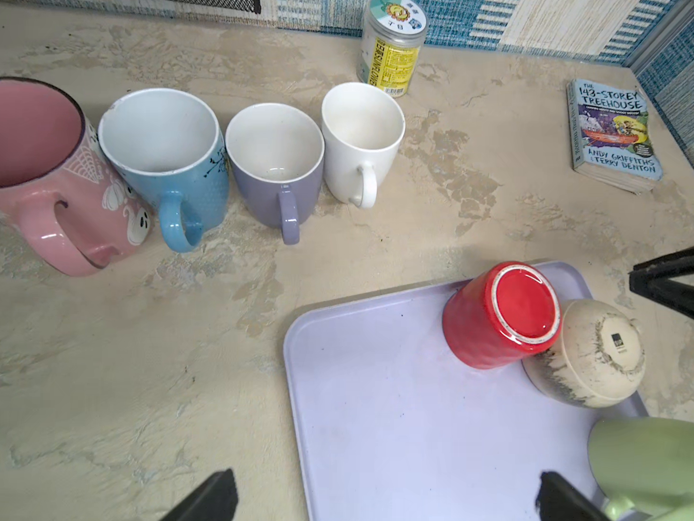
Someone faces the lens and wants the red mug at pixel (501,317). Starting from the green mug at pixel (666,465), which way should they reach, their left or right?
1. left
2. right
2
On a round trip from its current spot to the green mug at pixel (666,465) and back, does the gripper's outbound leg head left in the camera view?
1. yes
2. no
2
